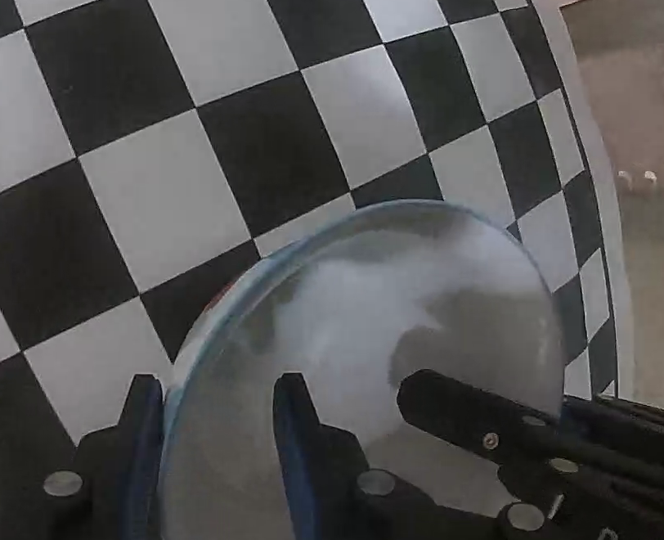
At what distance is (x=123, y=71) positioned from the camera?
0.133m

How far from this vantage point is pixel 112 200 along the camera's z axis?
135 millimetres

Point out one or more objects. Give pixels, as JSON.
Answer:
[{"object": "bowl", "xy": [344, 320]}]

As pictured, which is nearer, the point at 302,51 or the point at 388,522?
the point at 388,522

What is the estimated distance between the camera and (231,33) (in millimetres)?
149

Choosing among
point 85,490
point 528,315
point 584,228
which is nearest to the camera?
point 85,490

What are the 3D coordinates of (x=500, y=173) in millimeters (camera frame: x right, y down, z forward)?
(77, -41, 213)

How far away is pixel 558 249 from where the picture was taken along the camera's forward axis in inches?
9.36

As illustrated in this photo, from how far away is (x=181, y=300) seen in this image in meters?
0.148

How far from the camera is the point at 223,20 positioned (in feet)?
0.482

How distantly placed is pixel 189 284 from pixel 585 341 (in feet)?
0.721

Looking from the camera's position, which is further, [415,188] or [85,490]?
[415,188]

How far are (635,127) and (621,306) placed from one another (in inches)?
5.96

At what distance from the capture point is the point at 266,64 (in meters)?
0.156

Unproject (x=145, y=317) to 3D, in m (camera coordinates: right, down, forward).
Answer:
(-0.055, 0.015, 0.143)

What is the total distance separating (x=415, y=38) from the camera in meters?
0.186

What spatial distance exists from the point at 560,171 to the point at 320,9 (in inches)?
5.81
